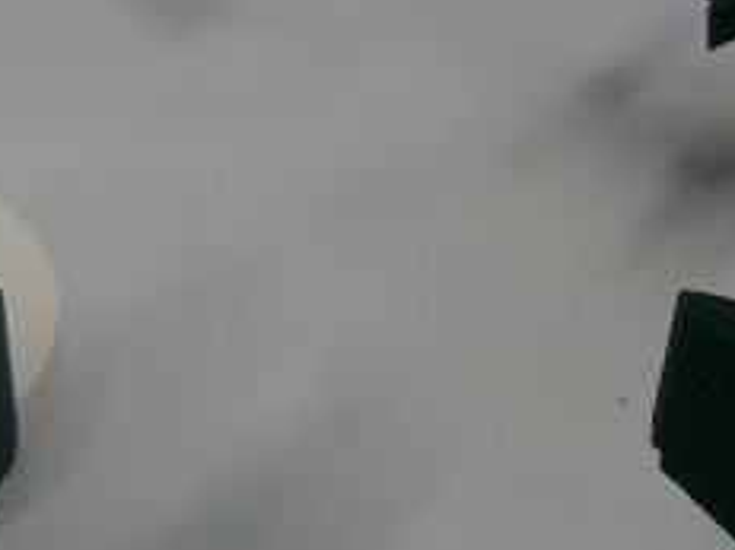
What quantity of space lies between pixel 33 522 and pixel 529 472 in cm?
15.8

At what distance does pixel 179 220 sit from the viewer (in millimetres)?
257

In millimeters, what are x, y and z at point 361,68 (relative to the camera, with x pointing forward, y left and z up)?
(363, 5, 108)

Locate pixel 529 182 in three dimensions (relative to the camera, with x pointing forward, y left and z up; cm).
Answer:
(34.9, -7.7, 4.5)

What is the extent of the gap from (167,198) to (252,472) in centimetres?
11.4

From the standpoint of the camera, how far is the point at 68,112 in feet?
0.89

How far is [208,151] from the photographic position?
0.29m

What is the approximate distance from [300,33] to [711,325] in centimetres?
32.0

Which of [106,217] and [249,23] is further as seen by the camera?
[249,23]

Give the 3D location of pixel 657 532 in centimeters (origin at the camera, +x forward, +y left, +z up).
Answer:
(24.4, -9.5, -8.6)

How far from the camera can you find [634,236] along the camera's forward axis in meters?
0.35

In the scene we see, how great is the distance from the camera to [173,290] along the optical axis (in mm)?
236

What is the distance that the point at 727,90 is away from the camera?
486mm

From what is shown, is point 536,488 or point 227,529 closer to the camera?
point 227,529

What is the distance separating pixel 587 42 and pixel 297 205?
274mm

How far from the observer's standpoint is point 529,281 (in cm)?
30.3

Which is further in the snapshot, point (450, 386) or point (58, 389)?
point (450, 386)

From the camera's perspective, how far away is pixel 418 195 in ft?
1.03

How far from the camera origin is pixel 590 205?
0.35 meters

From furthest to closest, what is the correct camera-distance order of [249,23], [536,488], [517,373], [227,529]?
[249,23] > [517,373] > [536,488] > [227,529]

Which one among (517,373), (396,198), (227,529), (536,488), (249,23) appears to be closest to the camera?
(227,529)

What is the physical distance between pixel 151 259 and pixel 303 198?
0.07m
